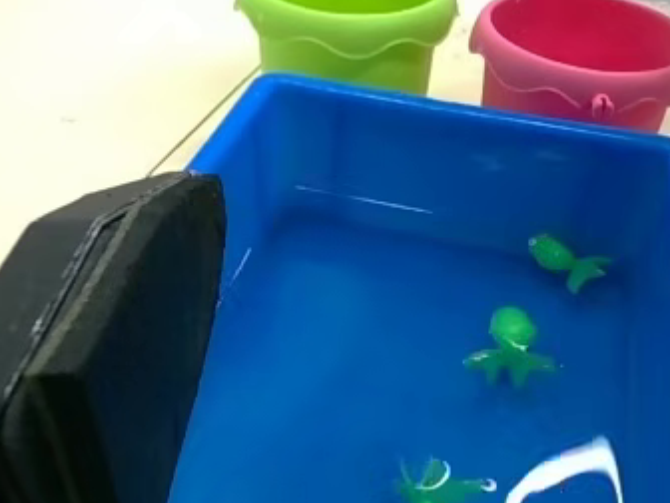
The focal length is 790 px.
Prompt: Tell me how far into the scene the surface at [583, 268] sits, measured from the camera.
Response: About 333 mm.

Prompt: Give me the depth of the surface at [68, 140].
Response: About 462 mm from the camera.

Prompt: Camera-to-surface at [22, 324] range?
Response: It's 64 mm away.

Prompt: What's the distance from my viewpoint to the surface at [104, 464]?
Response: Its depth is about 66 mm.

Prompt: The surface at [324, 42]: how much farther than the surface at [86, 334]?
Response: It's 313 mm farther away.

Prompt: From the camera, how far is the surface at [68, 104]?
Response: I'd say 495 mm.

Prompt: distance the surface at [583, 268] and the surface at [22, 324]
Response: approx 300 mm

